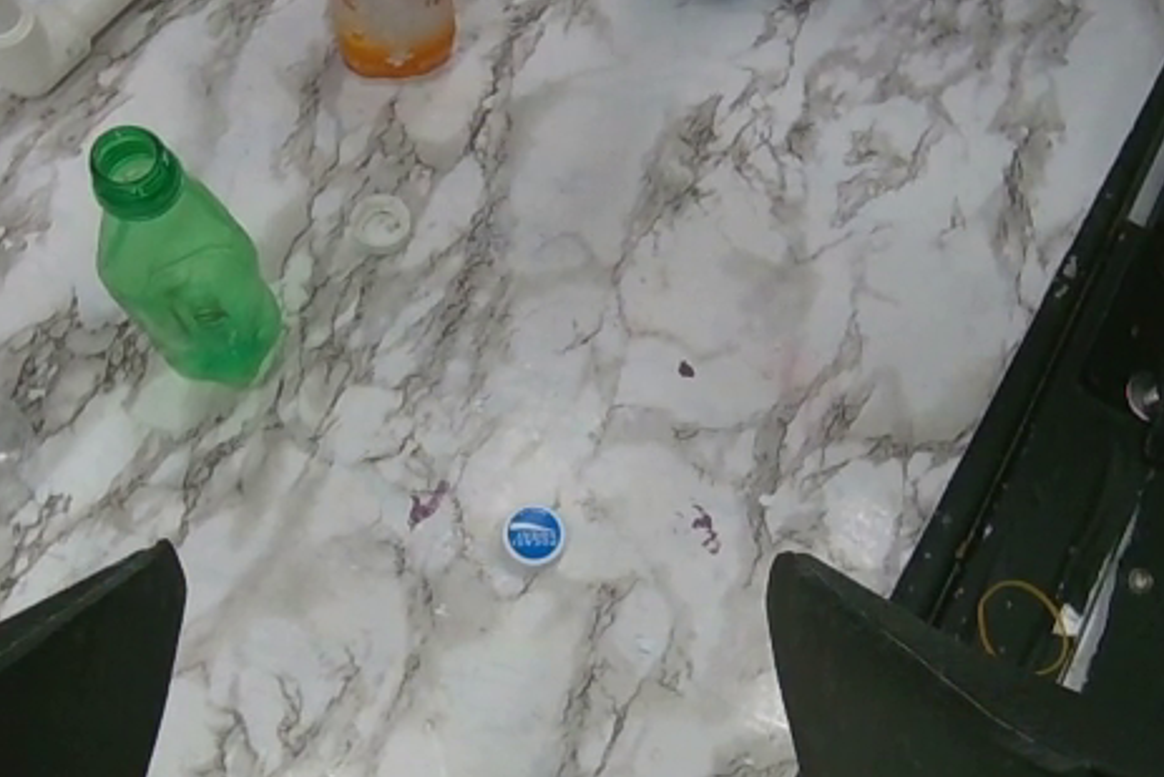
[request] If the green bottle at (x=177, y=262) is struck on the side facing toward the cap at (x=378, y=222), which way does it get knocked from the camera's view, left or right?
[reply] Left.
[request] With x increasing rightward, is the step dx from the image centre to the green bottle at (x=177, y=262) positive?
[reply] No.
[request] In a horizontally flipped print of this photo, which half, left or right, should you tell a friend to check for the cap at (x=378, y=222)?
[reply] Right.
